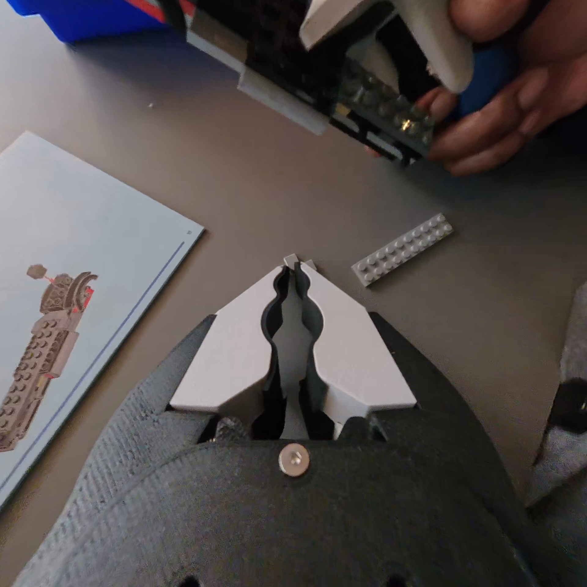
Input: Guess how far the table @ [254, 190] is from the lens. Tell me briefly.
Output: Roughly 16.6cm from the viewpoint.
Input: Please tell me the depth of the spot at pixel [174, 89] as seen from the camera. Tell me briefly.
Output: It's 17.6cm away.
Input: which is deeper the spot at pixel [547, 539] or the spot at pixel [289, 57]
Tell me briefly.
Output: The more distant is the spot at pixel [547, 539].
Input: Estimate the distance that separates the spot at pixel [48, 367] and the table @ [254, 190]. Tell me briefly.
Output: That's roughly 15.1cm.
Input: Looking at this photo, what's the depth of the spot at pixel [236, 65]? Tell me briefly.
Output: Close to 7.6cm.
